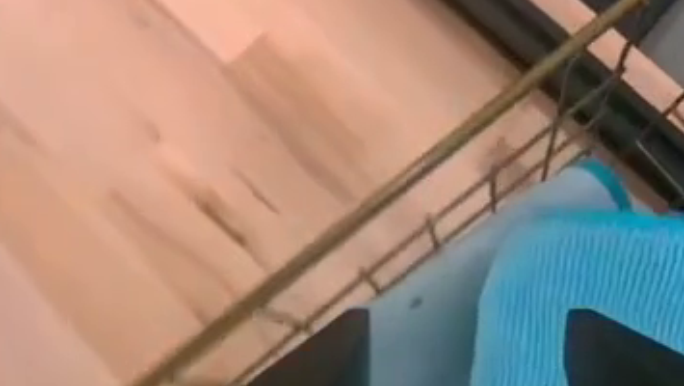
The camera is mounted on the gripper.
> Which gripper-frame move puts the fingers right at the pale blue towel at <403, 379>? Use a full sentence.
The displacement from the fingertips to the pale blue towel at <403, 379> in the end-effector frame is 0.013 meters left, 0.056 meters down and 0.066 meters forward.
